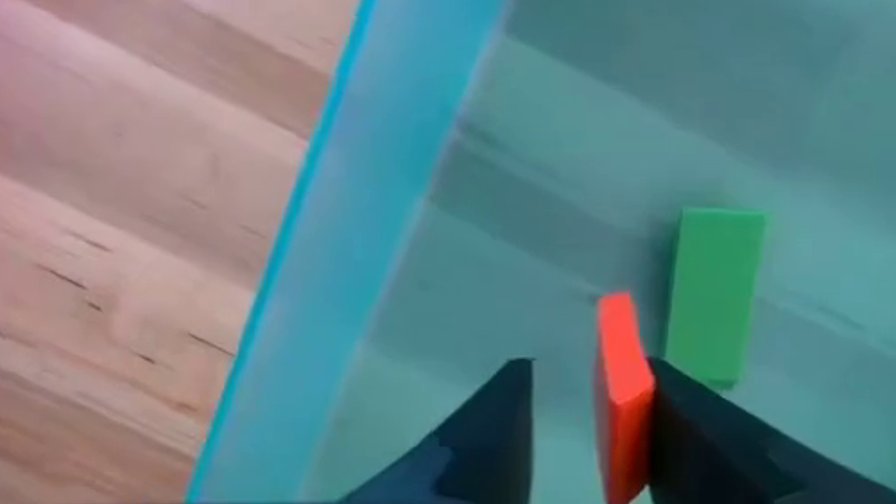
<question>Tell me the distance from the camera to the orange-red eraser.</question>
<answer>0.093 m</answer>
<question>what correction lines the end effector up with the orange-red eraser? horizontal and vertical</question>
<answer>right: 0.003 m and up: 0.008 m</answer>
